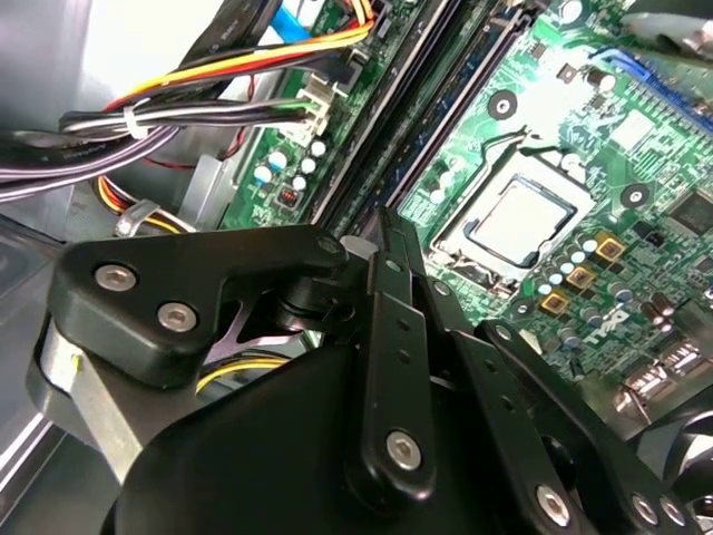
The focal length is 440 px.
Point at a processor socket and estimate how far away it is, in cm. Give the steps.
Pixel: (524, 206)
Edge pixels: (481, 270), (553, 165)
Size in the image = sqrt((553 - 481)^2 + (270 - 165)^2) = 127 px
Actual size: about 5.8 cm
Distance from the camera = focal length * actual size / size in the image = 440 * 5.8 / 127 = 20.1 cm
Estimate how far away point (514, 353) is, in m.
0.115
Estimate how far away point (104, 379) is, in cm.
7.0
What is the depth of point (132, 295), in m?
0.073
